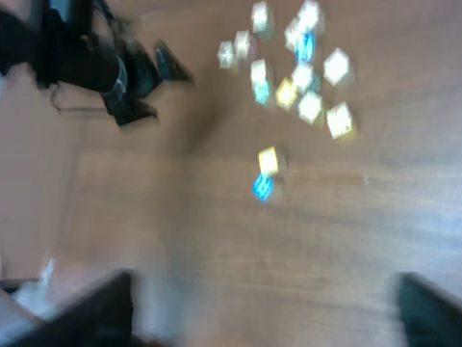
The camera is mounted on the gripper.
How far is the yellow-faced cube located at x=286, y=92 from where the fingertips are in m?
0.429
